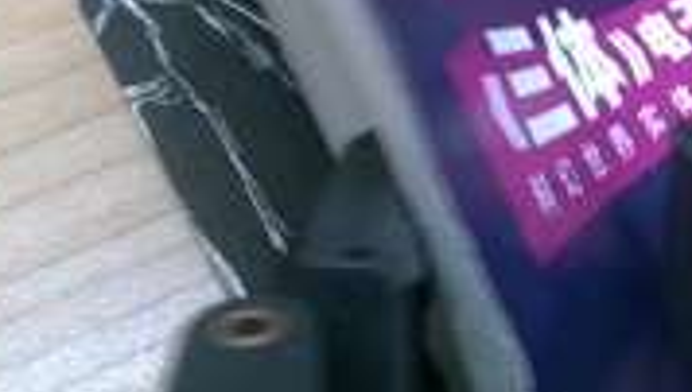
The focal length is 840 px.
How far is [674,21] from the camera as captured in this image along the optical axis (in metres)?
0.136

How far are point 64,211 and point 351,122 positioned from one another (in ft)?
0.139

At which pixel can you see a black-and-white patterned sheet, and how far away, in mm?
(176, 67), 128 mm

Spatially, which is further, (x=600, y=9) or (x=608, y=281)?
(x=600, y=9)

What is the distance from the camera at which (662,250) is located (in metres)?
0.097

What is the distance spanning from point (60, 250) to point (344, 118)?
0.134 feet

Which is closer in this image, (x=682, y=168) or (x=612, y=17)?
(x=682, y=168)

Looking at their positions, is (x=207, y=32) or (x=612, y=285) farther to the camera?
(x=207, y=32)

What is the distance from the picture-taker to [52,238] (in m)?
0.115

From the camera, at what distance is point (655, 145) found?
113 millimetres

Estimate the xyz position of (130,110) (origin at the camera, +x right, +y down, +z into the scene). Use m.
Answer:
(-0.030, -0.012, 0.124)

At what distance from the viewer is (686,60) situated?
5.24 inches

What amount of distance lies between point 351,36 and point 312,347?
4.0 centimetres

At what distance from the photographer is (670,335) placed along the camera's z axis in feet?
0.302

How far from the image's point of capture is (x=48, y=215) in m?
0.116

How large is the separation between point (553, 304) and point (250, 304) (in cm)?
3.3

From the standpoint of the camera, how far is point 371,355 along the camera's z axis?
73 mm

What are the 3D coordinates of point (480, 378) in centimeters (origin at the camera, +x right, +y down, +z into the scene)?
(1.4, 1.8, 8.5)
